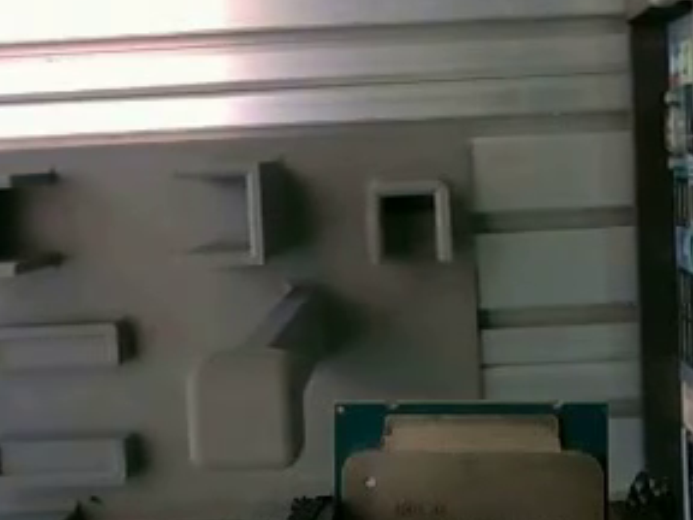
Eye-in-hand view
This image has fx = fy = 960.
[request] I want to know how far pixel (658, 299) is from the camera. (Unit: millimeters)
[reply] 372
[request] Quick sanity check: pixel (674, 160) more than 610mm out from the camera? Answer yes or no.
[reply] No
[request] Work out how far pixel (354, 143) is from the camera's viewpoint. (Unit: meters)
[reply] 0.388
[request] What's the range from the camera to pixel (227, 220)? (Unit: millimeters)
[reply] 395
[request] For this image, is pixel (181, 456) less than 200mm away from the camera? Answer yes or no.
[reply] No
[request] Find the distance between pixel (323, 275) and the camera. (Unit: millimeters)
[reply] 395
